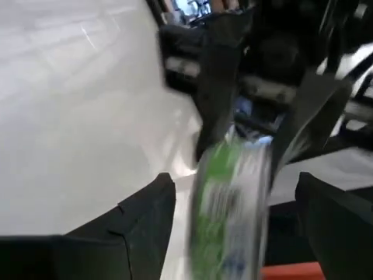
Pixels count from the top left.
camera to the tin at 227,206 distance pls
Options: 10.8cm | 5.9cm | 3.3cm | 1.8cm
10.8cm
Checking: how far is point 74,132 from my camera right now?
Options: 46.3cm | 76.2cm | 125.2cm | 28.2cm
28.2cm
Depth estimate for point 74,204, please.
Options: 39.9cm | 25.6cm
25.6cm
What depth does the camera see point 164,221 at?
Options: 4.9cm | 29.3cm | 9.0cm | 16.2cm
9.0cm
